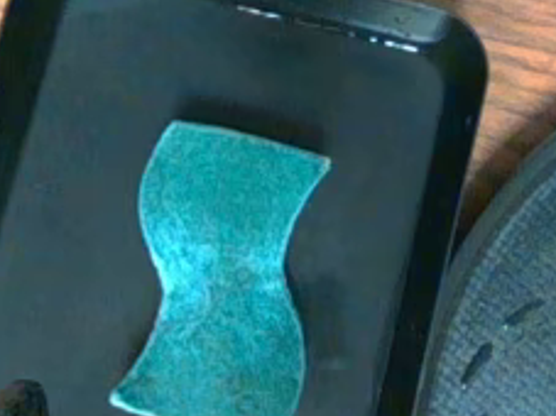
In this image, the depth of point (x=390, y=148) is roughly 34.5 cm.
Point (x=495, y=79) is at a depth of 34.9 cm.
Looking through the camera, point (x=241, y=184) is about 31.2 cm away.
